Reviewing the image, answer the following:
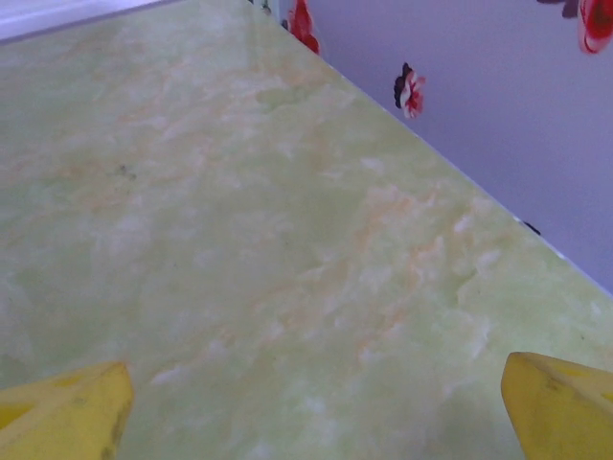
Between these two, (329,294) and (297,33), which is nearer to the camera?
(329,294)

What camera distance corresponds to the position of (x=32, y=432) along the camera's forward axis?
64mm

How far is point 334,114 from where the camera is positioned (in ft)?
0.926

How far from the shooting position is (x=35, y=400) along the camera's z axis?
72mm

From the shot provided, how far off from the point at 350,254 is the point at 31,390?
156 mm

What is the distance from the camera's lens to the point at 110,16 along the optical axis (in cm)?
37.3

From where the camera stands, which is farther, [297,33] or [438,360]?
[297,33]

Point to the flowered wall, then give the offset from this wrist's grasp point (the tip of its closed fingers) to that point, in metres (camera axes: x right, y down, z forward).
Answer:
[498, 96], offset (0.130, -0.130, 0.164)

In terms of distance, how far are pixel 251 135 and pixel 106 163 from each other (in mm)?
99

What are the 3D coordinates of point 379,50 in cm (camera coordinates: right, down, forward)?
(6.4, -16.4, 33.8)

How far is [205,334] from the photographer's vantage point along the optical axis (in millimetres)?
181

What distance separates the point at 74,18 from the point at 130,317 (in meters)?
0.343

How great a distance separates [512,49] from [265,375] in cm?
24.4

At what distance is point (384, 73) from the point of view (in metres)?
0.346

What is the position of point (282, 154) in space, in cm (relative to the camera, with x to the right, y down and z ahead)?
(-1.9, -5.2, 25.5)

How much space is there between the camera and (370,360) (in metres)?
0.174

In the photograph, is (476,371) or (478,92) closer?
(476,371)

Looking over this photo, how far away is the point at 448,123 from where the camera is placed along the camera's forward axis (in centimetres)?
30.6
